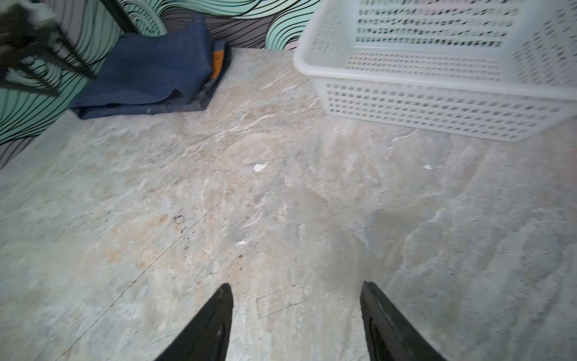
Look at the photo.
Would you say the spot at [518, 79] or the white perforated basket at pixel [437, 106] is farther from the camera? Reply in plain English. Answer: The spot at [518, 79].
Would you say the spot at [116, 13] or the spot at [313, 197] is farther from the camera? Reply in plain English. Answer: The spot at [116, 13].
Would you say the spot at [363, 38] or the spot at [62, 214] is farther from the camera? Reply in plain English. Answer: The spot at [363, 38].
How far is the spot at [282, 149] from where the picture was taken? Reply in plain English. Answer: About 33.3 cm.
